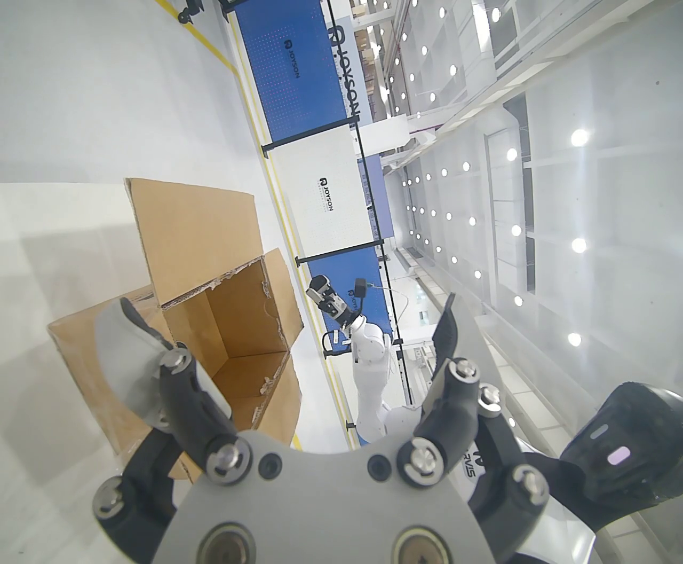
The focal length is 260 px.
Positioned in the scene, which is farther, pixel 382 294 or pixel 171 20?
pixel 382 294

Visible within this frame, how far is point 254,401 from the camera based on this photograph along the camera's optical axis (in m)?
0.437

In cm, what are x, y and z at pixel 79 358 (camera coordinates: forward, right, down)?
(27.7, -28.4, 8.2)

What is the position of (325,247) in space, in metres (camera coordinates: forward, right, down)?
(3.186, -0.008, -0.492)

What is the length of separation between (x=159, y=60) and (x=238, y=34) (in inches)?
74.15

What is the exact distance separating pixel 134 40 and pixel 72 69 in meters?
0.603

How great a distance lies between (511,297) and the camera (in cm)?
567.6

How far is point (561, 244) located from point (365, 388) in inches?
214.44

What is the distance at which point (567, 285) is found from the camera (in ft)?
14.097

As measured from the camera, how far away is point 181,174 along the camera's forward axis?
1486mm

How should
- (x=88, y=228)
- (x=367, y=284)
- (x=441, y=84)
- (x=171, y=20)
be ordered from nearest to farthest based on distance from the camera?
(x=88, y=228) → (x=367, y=284) → (x=171, y=20) → (x=441, y=84)

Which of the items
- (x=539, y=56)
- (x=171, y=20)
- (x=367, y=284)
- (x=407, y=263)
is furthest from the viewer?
(x=407, y=263)

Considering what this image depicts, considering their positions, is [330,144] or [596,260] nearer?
[330,144]

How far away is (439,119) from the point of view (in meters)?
5.564

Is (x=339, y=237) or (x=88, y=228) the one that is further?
(x=339, y=237)

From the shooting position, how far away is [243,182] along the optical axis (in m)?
2.340

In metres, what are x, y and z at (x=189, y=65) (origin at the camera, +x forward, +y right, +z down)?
(1.785, -1.016, -1.644)

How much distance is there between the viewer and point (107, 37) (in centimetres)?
107.5

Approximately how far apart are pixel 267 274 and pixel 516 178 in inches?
244.23

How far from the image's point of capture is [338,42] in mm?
2566

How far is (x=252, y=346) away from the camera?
1.916ft

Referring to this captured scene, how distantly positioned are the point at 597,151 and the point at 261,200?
4878 mm

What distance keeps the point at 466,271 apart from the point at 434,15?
6.082 m
